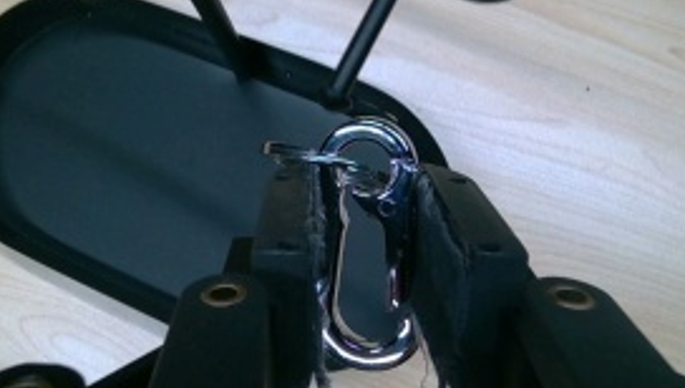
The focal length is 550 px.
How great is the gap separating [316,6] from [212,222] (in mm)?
144

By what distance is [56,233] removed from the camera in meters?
0.311

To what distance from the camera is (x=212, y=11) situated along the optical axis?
24.9 centimetres

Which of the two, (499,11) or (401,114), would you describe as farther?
(499,11)

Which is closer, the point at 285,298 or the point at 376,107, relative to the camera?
the point at 285,298

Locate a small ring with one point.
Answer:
(366, 255)

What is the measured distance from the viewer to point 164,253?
0.997 feet

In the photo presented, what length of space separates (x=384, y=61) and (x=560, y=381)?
0.277m

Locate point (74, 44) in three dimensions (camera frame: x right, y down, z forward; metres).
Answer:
(-0.166, -0.093, 0.330)

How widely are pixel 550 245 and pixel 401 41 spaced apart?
142 millimetres

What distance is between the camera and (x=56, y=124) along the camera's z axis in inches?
12.67

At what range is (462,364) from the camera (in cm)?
8.0

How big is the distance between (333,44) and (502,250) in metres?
0.269

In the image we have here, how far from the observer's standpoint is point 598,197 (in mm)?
300

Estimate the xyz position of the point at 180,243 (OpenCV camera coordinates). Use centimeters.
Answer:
(-9.1, 2.7, 30.4)

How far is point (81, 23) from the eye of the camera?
0.331 meters

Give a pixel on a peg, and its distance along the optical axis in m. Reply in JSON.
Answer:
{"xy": [366, 31], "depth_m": 0.122}

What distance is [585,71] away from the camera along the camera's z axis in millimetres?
314

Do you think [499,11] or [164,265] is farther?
[499,11]
